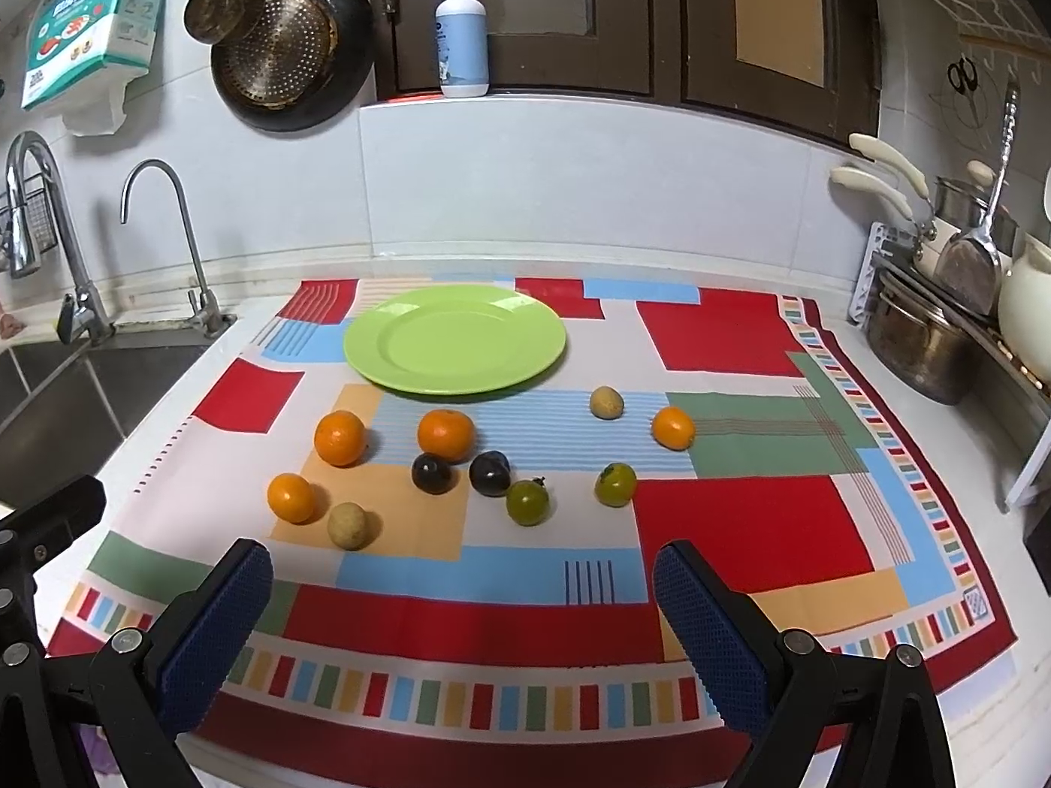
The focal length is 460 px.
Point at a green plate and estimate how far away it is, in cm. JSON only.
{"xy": [449, 339], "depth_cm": 46.9}
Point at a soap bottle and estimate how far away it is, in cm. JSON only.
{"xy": [462, 41], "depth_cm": 41.2}
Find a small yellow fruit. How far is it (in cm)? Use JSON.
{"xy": [345, 523], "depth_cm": 26.6}
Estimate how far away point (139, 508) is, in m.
0.286
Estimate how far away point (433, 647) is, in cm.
22.0
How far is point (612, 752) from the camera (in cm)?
16.5
